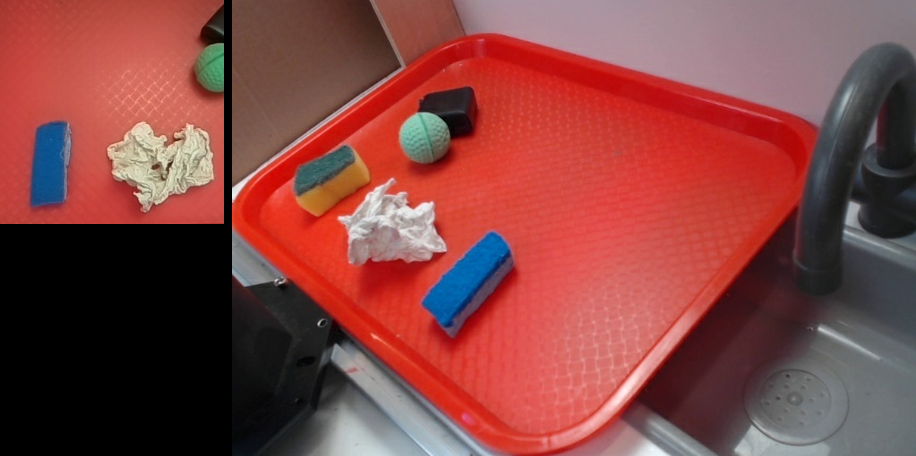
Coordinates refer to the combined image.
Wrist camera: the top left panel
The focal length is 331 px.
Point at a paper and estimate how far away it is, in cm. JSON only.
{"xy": [161, 163], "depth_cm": 27.5}
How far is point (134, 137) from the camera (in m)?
0.281
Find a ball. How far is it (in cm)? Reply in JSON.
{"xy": [219, 67], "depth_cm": 27.1}
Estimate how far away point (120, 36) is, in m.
0.303
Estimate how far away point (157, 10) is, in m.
0.306
